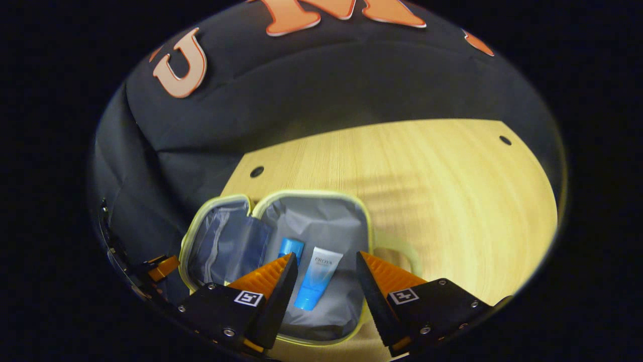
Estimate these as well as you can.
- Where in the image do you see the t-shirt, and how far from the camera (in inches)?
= no t-shirt in this image
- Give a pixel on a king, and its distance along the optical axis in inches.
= no king in this image
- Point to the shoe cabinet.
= not in frame
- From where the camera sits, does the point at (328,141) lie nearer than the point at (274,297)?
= no
